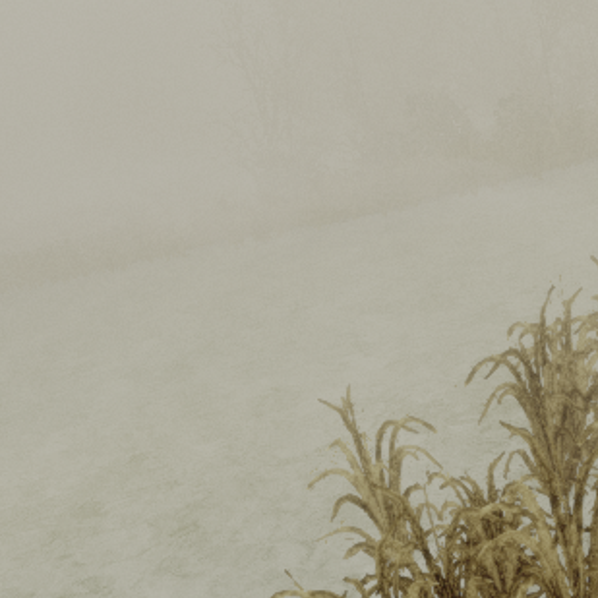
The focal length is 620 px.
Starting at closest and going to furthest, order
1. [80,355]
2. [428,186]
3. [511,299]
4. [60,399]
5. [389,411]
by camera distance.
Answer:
[389,411]
[511,299]
[60,399]
[80,355]
[428,186]

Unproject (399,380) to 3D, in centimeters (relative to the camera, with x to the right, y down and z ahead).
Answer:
(151, 123, 907)

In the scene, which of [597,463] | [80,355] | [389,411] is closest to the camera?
[597,463]

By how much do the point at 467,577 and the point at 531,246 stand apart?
12.1 meters

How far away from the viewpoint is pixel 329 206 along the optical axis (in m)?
26.5

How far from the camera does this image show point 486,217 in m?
18.6

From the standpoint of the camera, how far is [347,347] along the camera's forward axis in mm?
11215

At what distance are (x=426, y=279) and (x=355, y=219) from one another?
11.8 meters

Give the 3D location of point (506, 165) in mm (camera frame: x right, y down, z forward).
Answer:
(7447, -4607, 22765)

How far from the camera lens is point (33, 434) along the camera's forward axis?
38.9 feet

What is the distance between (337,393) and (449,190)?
17.5m

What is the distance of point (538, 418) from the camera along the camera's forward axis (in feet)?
15.4

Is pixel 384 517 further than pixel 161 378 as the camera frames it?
No

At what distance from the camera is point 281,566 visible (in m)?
5.59

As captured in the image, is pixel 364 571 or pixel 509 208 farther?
pixel 509 208

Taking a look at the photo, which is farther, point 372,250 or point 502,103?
point 502,103

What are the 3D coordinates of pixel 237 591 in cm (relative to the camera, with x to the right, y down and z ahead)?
(-58, 271, 542)

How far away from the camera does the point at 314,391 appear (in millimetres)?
9660

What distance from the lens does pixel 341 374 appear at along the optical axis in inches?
395

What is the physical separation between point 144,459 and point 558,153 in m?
19.0

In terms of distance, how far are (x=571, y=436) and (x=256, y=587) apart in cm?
311
